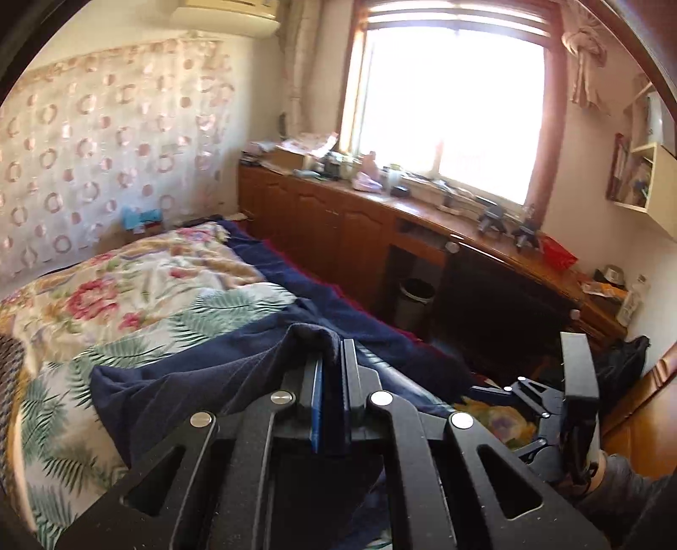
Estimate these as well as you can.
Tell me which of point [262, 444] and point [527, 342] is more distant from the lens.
point [527, 342]

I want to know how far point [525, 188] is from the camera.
1.103 m

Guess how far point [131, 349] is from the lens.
0.296 m

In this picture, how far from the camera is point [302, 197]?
1.579 m

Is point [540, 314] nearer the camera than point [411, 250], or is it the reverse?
point [540, 314]

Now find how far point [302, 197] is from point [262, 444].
1.644 m

